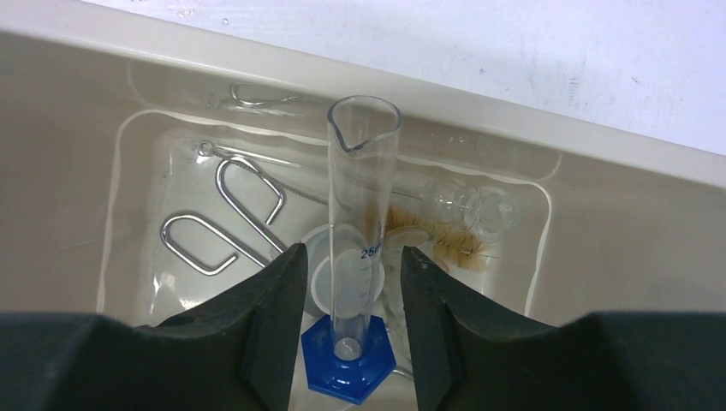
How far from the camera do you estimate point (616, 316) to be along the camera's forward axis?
3.4 cm

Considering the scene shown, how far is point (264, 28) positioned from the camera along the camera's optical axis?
0.23m

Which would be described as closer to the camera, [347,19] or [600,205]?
[600,205]

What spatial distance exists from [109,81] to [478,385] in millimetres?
156

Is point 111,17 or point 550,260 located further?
point 550,260

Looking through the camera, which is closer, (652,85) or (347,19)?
(347,19)

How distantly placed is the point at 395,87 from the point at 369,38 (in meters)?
0.15

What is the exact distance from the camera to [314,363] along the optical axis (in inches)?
7.85

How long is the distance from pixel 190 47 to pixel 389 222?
17.5 cm

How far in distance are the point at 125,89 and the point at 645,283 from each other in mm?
249

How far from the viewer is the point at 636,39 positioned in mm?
280

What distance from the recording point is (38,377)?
3.0 cm

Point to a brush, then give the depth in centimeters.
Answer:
(445, 244), 26.0 centimeters

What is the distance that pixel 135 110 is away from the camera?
0.604ft

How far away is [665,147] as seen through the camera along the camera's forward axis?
0.13 meters

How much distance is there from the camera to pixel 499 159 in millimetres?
199

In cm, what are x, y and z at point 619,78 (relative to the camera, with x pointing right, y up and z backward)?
(19.9, 9.7, -28.2)

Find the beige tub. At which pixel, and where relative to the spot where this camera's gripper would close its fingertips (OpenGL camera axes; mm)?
[616,223], offset (137, 9, -43)

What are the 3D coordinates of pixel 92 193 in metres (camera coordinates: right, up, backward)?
(-0.128, 0.005, -0.175)
